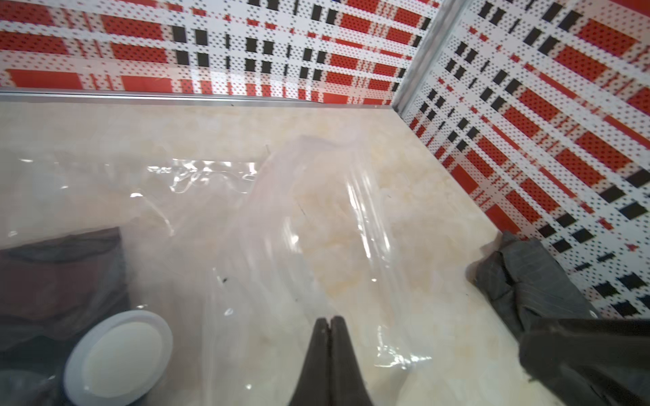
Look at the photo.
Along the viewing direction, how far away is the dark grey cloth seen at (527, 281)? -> 12.8 in
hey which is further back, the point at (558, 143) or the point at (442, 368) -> the point at (558, 143)
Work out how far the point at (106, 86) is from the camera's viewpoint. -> 13.9 in
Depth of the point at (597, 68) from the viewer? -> 13.5 in
